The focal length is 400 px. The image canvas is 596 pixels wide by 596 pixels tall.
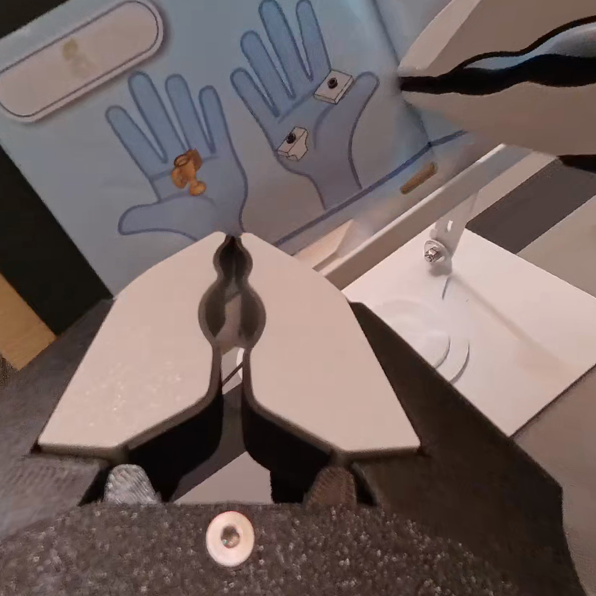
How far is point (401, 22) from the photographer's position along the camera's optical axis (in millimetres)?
137

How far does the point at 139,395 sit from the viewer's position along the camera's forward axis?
0.069 metres

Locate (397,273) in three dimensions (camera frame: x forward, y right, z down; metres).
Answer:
(0.345, 0.077, -0.024)

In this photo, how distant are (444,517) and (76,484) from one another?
53mm

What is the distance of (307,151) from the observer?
0.455ft

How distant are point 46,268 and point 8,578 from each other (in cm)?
9.9

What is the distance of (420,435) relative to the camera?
0.072 m

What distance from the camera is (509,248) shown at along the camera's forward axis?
344 millimetres

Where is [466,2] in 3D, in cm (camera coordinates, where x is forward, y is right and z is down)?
(11.5, 4.7, -8.5)

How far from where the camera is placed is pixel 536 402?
27.5 centimetres

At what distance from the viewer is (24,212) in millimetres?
110

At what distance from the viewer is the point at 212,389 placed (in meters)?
0.073

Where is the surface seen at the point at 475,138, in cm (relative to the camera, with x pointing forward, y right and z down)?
(15.9, 6.5, -6.3)

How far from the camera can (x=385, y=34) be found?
0.453ft
